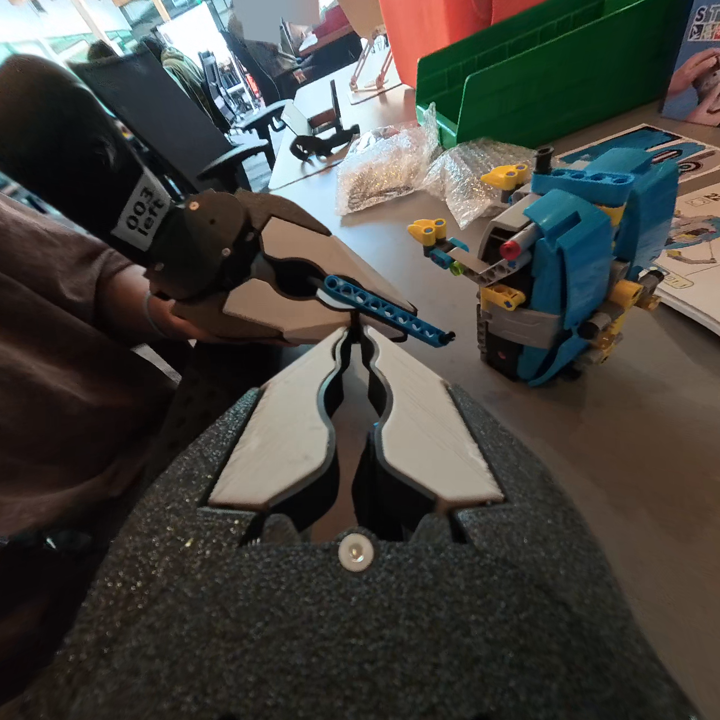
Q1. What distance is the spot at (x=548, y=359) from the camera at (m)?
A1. That's 0.172 m.

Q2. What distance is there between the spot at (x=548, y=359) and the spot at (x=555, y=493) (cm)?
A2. About 12.9 cm.

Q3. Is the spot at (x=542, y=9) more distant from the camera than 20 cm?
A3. Yes

